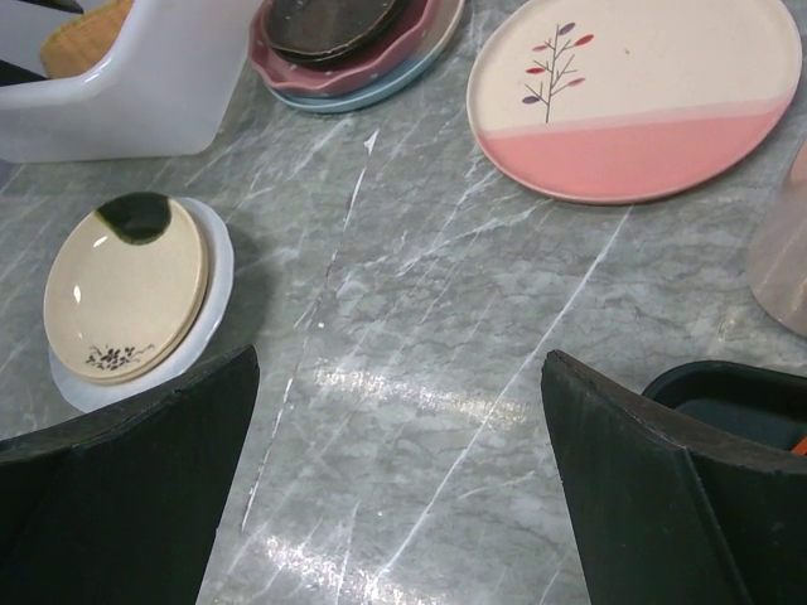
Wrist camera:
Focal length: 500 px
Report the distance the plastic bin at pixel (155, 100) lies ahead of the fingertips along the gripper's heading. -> Approximately 31.3cm.
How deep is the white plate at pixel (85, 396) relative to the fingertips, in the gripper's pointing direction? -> Approx. 9.7cm.
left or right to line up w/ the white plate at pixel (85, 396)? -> I'd say left.
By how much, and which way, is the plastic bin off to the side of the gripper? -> For the plastic bin: 21.5cm left.
